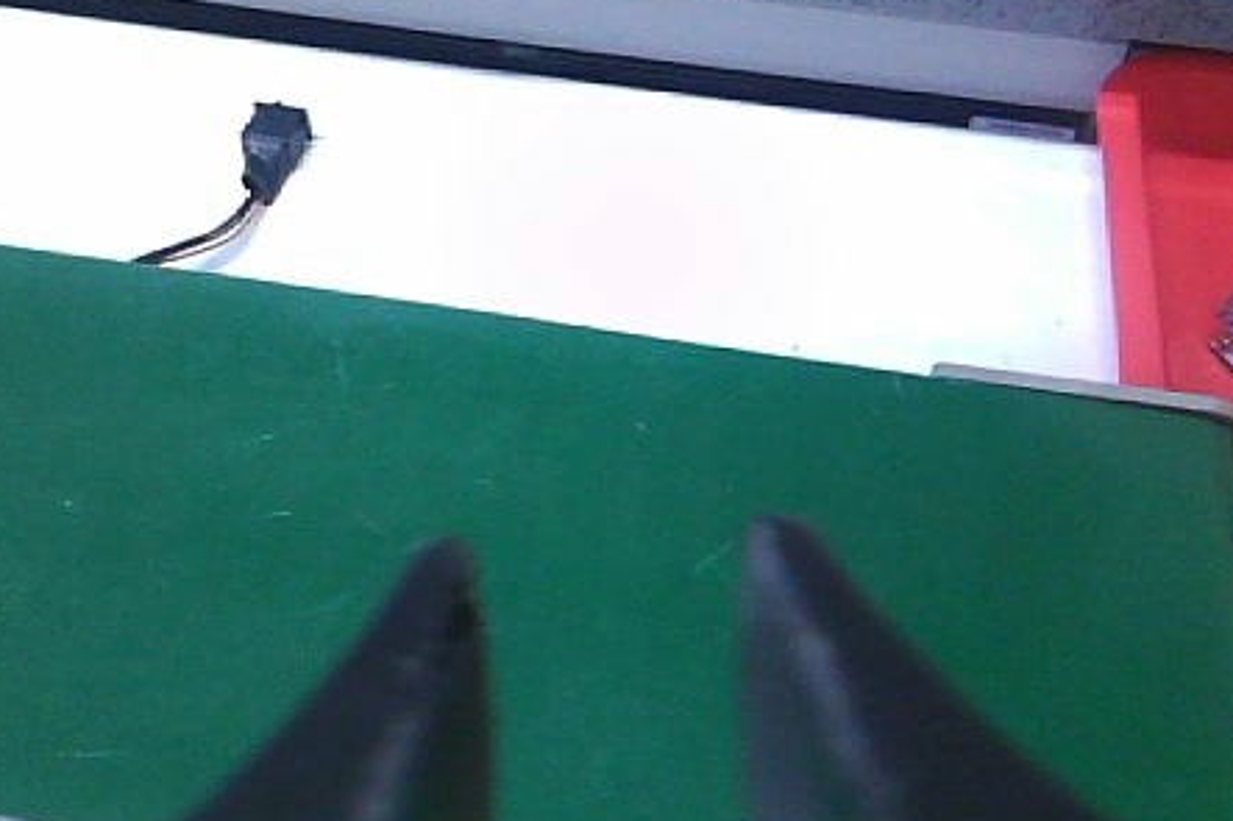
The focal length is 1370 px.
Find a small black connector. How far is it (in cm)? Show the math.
Location: (276, 137)
Edges: (249, 190), (290, 107)
Apparent size = sqrt((290 - 249)**2 + (190 - 107)**2) = 93 px
Physical size ~ 3.5 cm
Depth = focal length * physical size / apparent size = 1370 * 3.5 / 93 = 51.6 cm
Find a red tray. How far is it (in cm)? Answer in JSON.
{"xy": [1209, 137], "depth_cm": 49.6}
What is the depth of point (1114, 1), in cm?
45.6
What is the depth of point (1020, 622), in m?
0.311
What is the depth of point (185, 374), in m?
0.354
